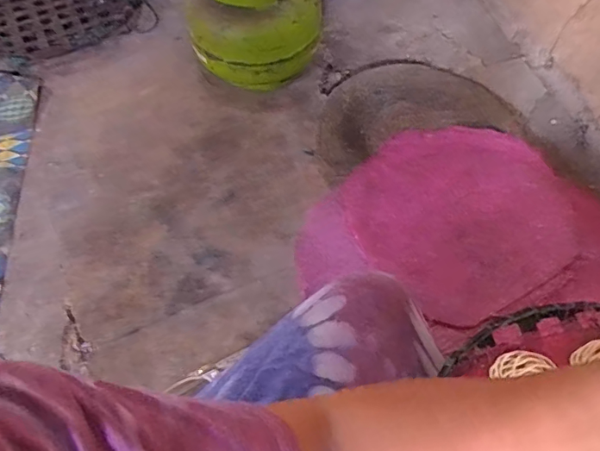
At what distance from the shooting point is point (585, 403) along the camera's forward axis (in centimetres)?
30.7

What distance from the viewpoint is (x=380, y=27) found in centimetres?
115.7

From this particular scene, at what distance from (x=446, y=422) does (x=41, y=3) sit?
1.09 meters

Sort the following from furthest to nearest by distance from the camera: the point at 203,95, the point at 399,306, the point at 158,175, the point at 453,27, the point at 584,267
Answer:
the point at 453,27 > the point at 203,95 > the point at 158,175 > the point at 584,267 > the point at 399,306

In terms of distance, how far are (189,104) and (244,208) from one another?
0.904ft

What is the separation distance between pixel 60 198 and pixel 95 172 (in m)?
0.08

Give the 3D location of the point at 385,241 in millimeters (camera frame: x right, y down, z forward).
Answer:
(141, 27, 796)

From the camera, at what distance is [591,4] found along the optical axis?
80.7cm

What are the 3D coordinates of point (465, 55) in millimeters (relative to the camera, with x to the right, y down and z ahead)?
(368, -376, 1056)

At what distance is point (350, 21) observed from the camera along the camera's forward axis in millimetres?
1167

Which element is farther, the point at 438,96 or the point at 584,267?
the point at 438,96

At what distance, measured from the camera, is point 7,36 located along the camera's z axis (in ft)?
3.12

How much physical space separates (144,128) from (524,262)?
71.6cm

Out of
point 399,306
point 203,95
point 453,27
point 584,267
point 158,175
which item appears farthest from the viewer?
point 453,27

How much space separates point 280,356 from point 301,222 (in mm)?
366

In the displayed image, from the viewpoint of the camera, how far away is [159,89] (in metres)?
0.98

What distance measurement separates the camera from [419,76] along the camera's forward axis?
1032 mm

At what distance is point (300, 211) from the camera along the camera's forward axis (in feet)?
2.75

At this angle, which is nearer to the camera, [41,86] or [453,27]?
[41,86]

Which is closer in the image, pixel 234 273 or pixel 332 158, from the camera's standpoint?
pixel 234 273

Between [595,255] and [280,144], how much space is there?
0.56 metres

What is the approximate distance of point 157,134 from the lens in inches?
36.55

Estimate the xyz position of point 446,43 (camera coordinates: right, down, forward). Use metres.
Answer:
(0.333, -0.414, 1.086)
